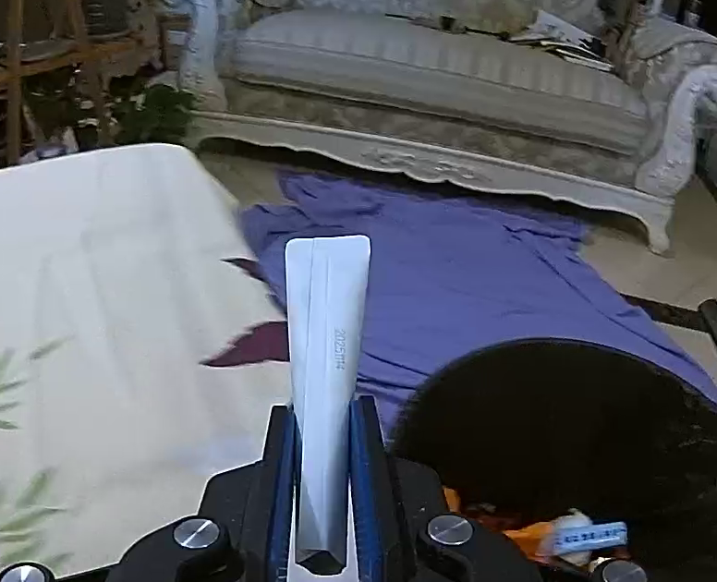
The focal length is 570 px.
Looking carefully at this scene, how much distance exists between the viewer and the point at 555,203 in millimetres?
1760

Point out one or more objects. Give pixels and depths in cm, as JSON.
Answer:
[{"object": "white carved sofa", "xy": [451, 31], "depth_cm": 159.3}, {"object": "flattened white tube", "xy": [327, 364], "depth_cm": 12.9}]

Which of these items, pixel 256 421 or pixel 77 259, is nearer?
pixel 256 421

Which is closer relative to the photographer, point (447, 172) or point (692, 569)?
point (692, 569)

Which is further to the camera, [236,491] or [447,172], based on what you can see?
[447,172]

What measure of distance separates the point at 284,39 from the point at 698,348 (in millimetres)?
1446

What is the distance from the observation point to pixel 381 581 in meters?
0.071

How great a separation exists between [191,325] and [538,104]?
1460 millimetres

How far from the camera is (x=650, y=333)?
1.317m

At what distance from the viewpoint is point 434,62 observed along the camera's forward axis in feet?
4.917

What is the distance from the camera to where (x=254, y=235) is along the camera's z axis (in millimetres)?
1471

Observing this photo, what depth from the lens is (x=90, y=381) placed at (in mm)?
227

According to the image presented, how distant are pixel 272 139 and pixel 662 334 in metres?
1.274

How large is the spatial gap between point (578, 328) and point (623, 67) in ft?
3.060

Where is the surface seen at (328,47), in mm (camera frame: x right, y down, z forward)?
(-79, -698, 1524)

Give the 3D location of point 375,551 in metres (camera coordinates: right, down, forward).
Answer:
(0.003, 0.038, 0.076)

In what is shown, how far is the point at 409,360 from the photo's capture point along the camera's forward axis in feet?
3.790

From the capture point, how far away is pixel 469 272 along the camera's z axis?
56.35 inches
